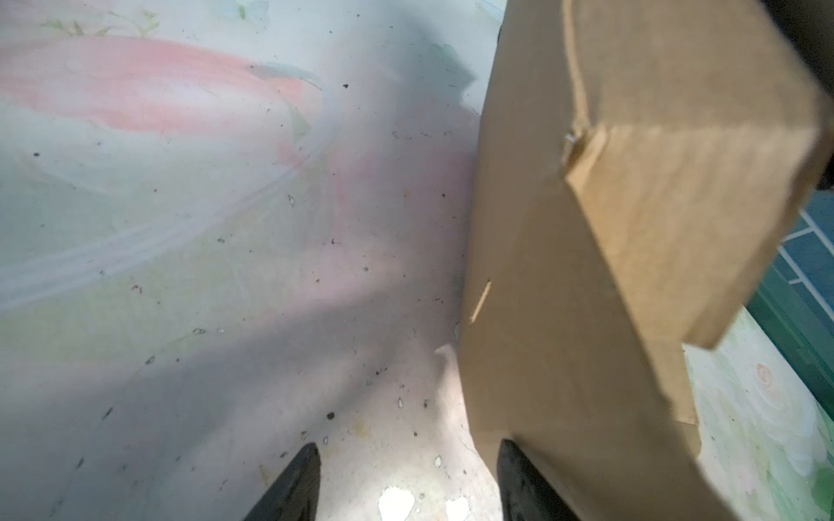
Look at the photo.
(1) As the gripper's camera sees it, which way, up or down, to aim at the cardboard @ (656, 145)?
(1) up (2) down
Solution: 1
(2) is the cardboard @ (656, 145) on the gripper's right side
(1) Yes (2) No
Solution: 1
